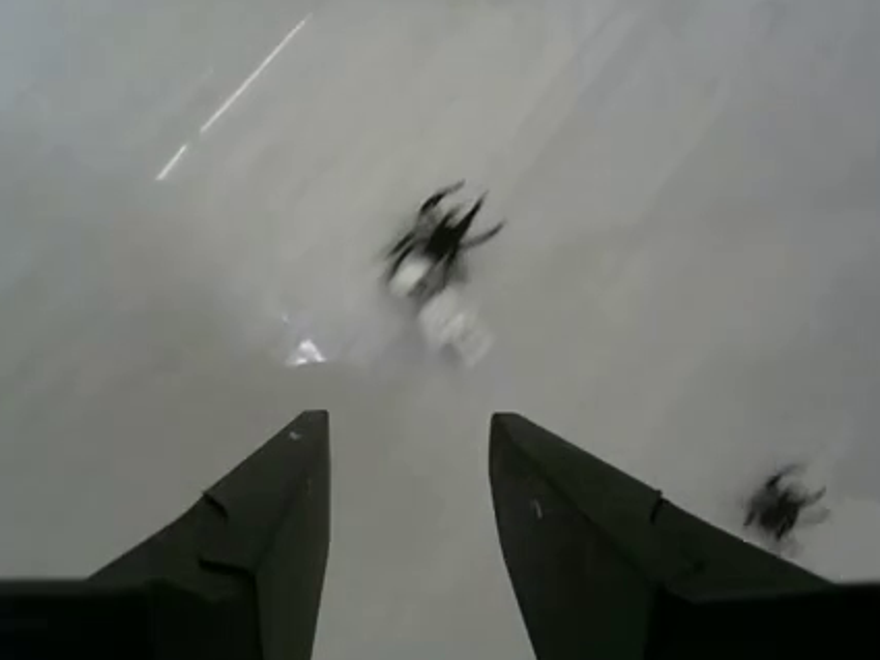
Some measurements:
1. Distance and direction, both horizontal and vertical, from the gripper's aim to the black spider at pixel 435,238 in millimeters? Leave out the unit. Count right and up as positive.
+14, +12
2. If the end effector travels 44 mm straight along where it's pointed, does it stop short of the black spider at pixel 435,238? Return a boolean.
true
